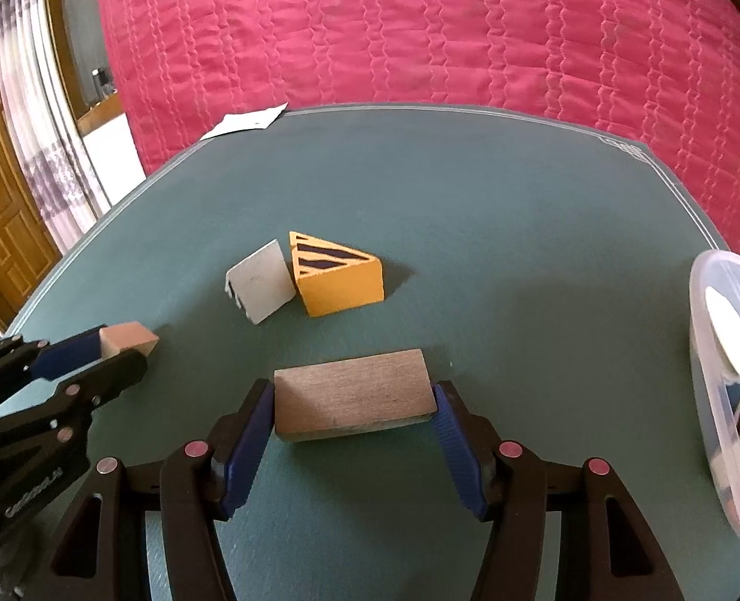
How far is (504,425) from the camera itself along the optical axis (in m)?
0.119

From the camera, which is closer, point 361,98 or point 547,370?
point 547,370

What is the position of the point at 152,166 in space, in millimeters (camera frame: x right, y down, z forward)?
(-622, -390, 716)

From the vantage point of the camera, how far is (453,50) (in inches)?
15.43

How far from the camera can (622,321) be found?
5.64 inches

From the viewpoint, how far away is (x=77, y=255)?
0.272 m

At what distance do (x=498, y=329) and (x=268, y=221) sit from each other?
7.30 inches

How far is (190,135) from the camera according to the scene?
24.17 inches

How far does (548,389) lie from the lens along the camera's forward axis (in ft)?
0.415

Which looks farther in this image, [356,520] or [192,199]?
[192,199]

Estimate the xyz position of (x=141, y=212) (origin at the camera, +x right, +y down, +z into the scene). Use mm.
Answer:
(-274, -107, 307)

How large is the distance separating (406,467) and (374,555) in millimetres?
38

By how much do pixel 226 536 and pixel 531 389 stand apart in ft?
0.475

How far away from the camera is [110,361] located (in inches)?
4.54

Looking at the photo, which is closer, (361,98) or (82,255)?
(82,255)

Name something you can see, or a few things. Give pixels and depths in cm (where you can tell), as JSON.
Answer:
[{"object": "plank", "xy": [354, 401], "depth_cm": 11.4}, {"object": "clear tub", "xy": [727, 397]}]

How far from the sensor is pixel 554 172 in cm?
26.4

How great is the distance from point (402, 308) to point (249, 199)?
0.191 m
